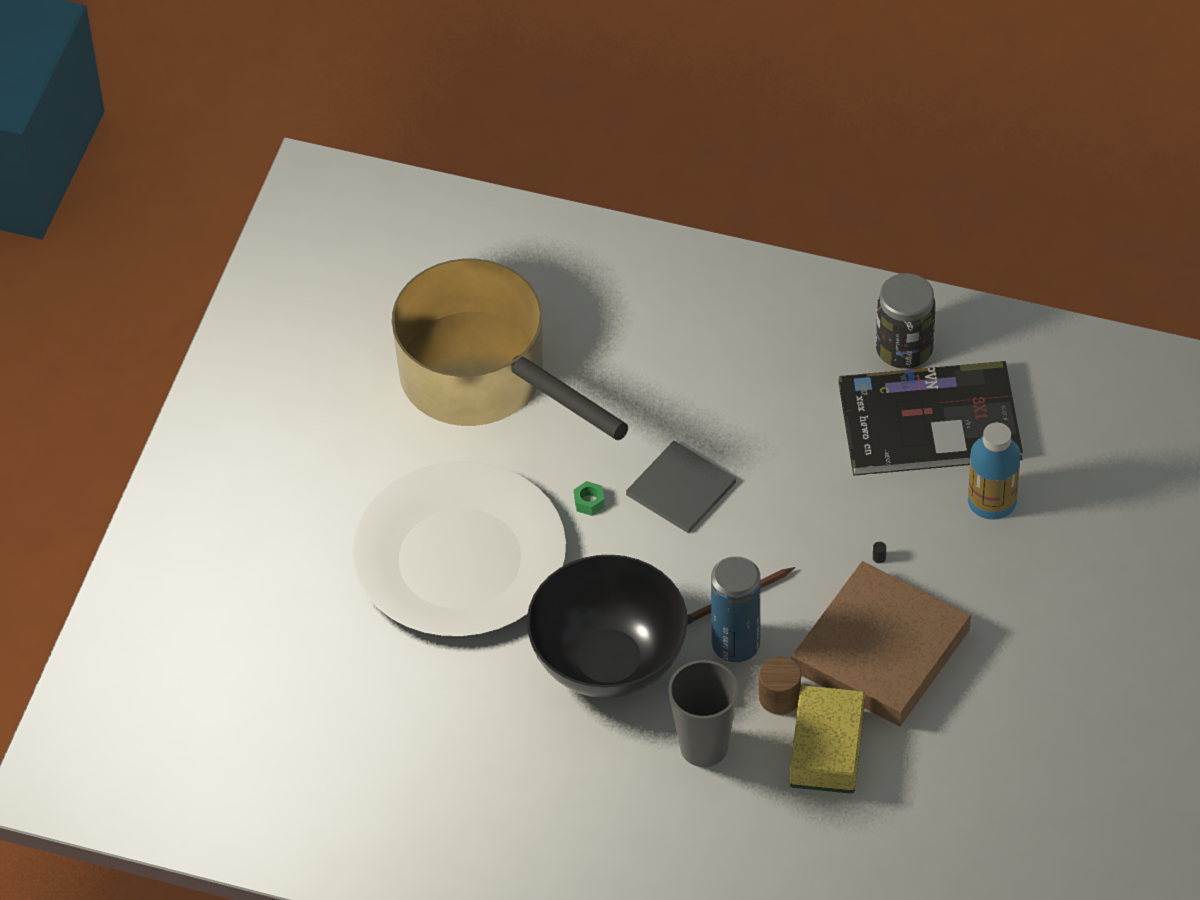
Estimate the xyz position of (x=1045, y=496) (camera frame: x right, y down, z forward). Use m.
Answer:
(0.497, 0.052, 5.077)

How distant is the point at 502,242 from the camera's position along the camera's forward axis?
5.31 m

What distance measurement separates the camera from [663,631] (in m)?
4.96

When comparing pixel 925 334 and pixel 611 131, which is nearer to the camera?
pixel 925 334

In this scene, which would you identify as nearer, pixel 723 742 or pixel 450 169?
pixel 723 742

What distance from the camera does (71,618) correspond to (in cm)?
501.2

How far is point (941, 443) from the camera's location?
5106 millimetres

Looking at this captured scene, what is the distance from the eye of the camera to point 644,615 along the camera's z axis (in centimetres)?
497.4

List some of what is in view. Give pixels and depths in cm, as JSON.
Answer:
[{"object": "cup", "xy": [703, 710], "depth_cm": 488.1}, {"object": "tile", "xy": [681, 486], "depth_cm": 508.7}]

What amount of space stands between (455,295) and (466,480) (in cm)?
25.0

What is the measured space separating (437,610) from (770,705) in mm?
387

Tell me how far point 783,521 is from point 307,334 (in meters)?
0.61

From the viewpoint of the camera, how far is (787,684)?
4880mm

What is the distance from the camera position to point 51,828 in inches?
190.98

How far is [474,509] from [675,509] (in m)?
0.23

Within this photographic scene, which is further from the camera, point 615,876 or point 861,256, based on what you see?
point 861,256

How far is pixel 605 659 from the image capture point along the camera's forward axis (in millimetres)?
4957

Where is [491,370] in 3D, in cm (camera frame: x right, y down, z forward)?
(-12.1, -8.9, 508.2)
